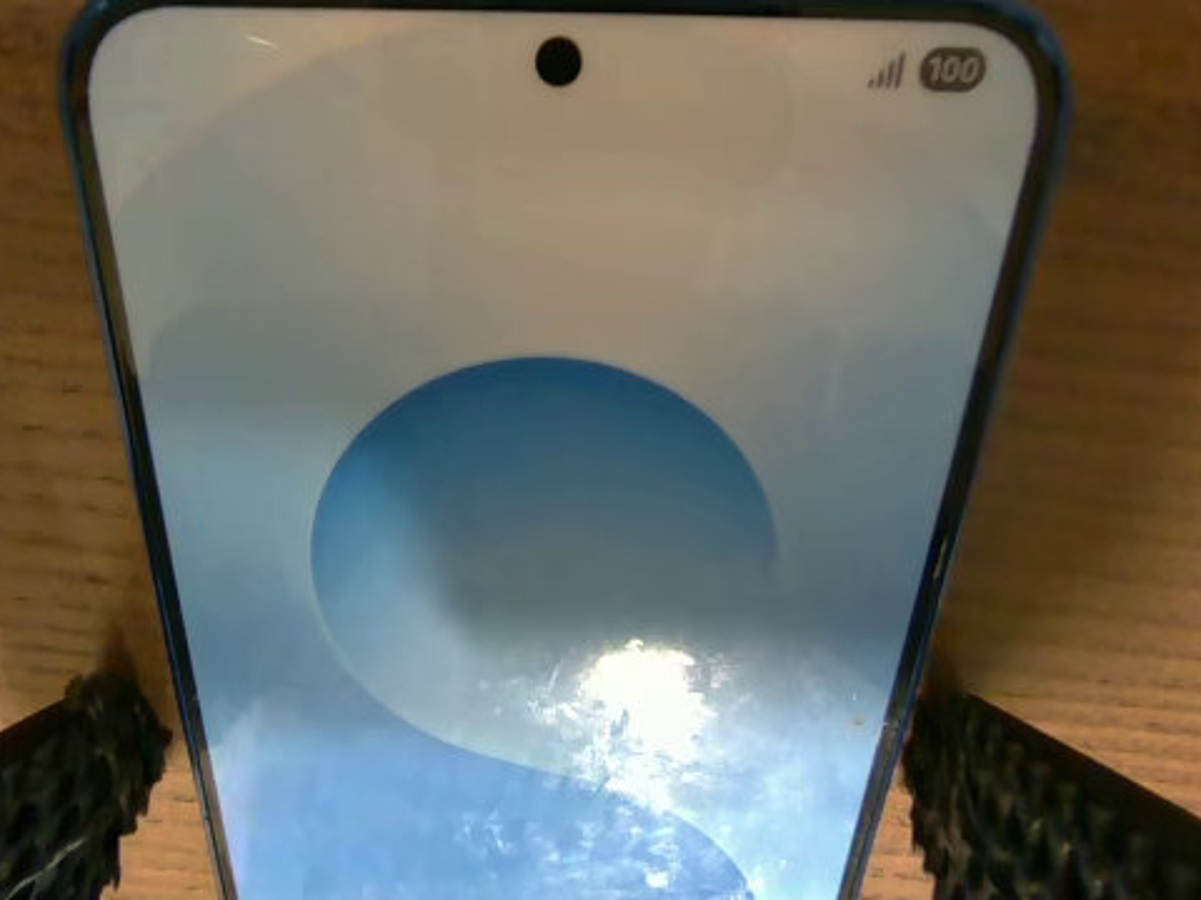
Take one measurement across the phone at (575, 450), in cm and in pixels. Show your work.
Physical span ≈ 7.5 cm
Edge pixels: (131, 450), (977, 450)
Span in pixels = 977 - 131 = 846 px
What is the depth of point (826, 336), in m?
0.068
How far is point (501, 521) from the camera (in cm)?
7.4
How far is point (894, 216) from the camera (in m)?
0.064
